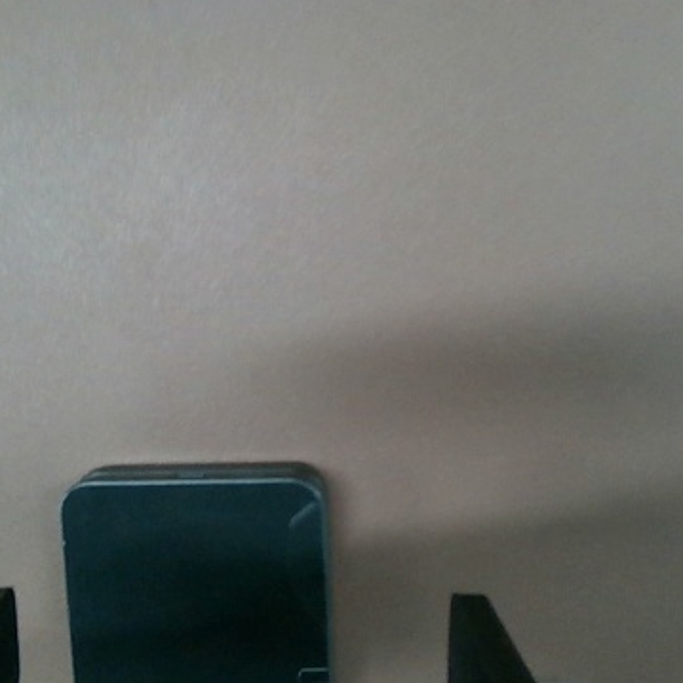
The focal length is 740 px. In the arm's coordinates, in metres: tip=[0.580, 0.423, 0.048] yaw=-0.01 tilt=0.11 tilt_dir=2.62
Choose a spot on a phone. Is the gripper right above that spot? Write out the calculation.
Phone: at (196, 564)
Where the gripper would land: (259, 556)
Offset right in the image ≈ -0.017 m
Offset up in the image ≈ -0.002 m
Image right, in the arm's axes = (cos(yaw), sin(yaw)) = (cos(-0.01), sin(-0.01)) = (1.000, -0.010)
Image up, in the arm's axes = (-sin(yaw), cos(yaw)) = (0.010, 1.000)
Move = offset right × image right + offset up × image up = -0.017 × (1.000, -0.010) + (-0.002) × (0.010, 1.000) = (-0.017, -0.002) m
Target = tip + move = (0.580, 0.423) + (-0.017, -0.002) = (0.563, 0.421) m
Distance to move = √((-0.017)² + (-0.002)²) = 0.017 m
Lined up (within 0.02 m)? 0.017 < 0.02, so yes
